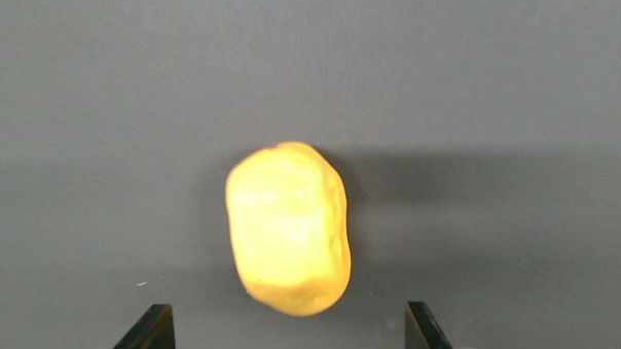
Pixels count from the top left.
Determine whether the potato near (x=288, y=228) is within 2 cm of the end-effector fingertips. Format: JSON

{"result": false}

